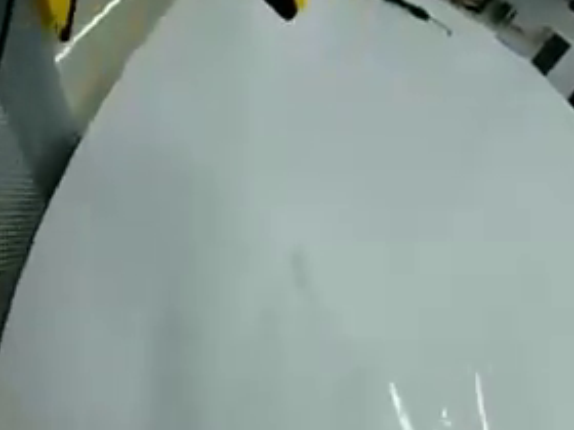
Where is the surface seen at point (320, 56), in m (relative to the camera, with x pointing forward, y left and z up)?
(0.518, -0.034, 0.199)

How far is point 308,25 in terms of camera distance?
0.587 m

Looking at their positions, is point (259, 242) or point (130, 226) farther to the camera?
point (259, 242)

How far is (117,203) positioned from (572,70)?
106.21 inches

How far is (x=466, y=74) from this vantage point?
762 millimetres

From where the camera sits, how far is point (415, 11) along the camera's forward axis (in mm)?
1002

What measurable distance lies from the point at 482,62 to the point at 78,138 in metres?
0.941

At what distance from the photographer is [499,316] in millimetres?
303

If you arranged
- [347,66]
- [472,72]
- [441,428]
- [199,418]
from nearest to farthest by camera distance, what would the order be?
[199,418], [441,428], [347,66], [472,72]

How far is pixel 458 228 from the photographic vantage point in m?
0.368

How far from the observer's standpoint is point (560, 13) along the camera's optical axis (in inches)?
151.04

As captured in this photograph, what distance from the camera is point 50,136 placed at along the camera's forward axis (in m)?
0.278

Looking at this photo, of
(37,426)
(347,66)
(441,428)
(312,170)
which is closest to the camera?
(37,426)

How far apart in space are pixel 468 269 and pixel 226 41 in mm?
343

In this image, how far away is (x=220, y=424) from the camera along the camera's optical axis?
181 millimetres

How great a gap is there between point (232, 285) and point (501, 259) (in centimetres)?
25.6

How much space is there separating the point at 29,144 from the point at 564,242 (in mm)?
550

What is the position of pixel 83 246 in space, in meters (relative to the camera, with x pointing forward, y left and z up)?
(0.220, 0.113, -0.013)

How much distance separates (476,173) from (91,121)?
40.1 cm

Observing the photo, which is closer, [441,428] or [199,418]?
[199,418]

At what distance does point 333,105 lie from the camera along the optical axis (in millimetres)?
435

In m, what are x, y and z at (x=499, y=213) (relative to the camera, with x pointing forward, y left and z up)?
(0.419, -0.221, 0.005)

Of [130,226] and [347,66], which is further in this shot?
[347,66]
